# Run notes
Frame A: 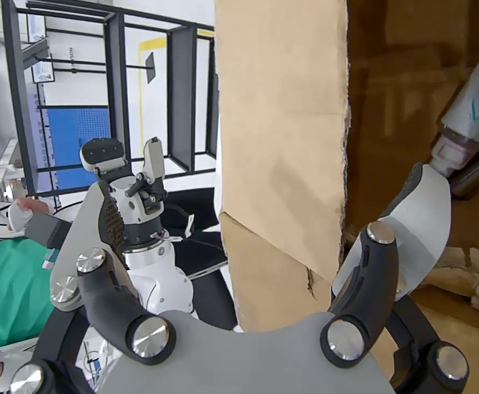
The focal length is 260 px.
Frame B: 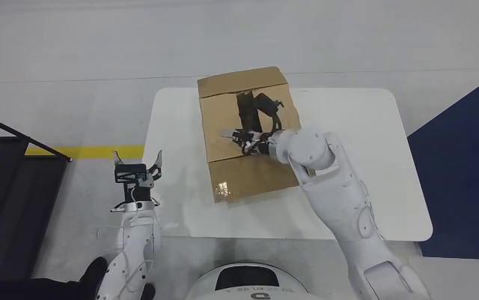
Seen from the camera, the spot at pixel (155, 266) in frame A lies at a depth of 0.378 m.
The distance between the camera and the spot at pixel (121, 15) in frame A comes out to 1.016 m.
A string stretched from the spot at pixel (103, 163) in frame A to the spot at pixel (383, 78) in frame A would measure 0.364 m.
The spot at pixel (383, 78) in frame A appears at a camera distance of 0.227 m.
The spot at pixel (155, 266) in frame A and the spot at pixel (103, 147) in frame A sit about 0.180 m from each other.
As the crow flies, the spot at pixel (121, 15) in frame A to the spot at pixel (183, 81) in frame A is 0.442 m.
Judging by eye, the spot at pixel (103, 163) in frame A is 0.370 m from the camera.
